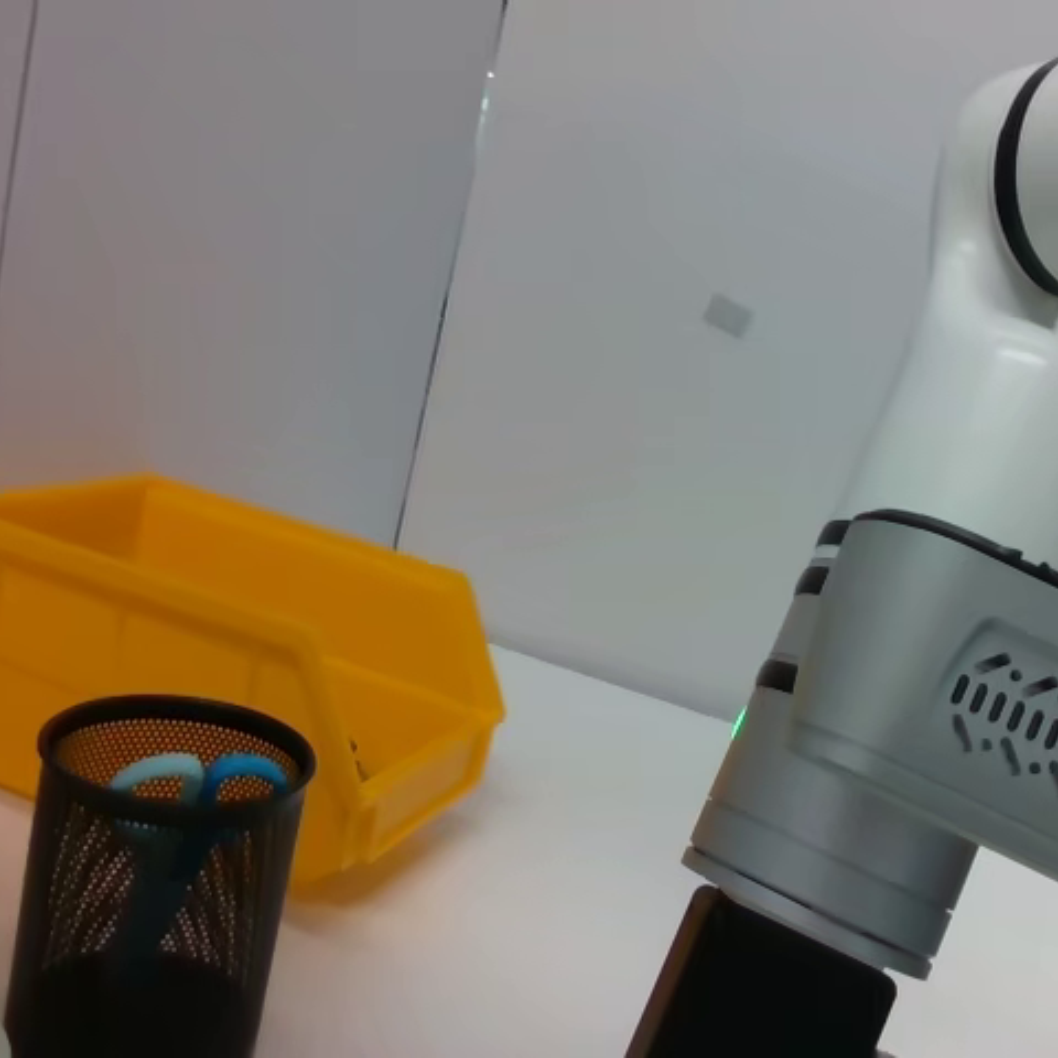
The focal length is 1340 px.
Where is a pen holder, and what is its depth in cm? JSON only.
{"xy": [150, 887], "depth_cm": 39.7}
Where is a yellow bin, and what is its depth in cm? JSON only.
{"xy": [126, 585], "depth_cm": 53.4}
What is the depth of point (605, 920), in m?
0.59
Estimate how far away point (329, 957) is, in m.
0.52
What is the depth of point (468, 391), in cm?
93.5
